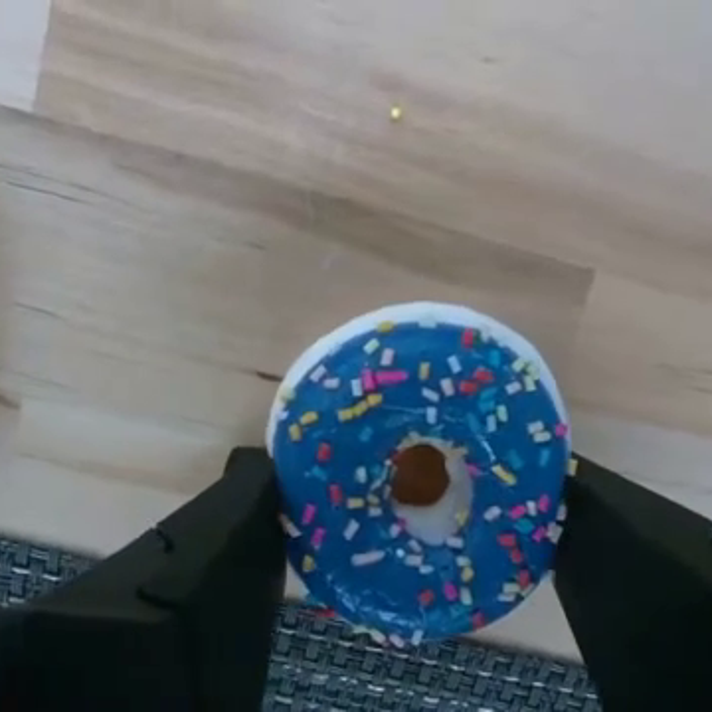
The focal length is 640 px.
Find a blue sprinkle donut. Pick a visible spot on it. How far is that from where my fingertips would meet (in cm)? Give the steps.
Where the fingertips would meet: pixel (418, 470), depth ≈ 10.9 cm
Blue sprinkle donut: pixel (422, 376), depth ≈ 9.0 cm
Ahead = object depth − fingertip depth = 9.0 − 10.9 = -1.9 cm
Right of the fingertips ≈ -0.1 cm
Down from the fingertips ≈ -1.6 cm
Distance = √(ahead² + right² + down²) = √((-1.9)² + (-0.1)² + (-1.6)²) = 2.5 cm
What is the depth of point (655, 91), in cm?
9.7
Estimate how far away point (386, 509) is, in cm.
9.3
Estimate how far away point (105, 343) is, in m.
0.102
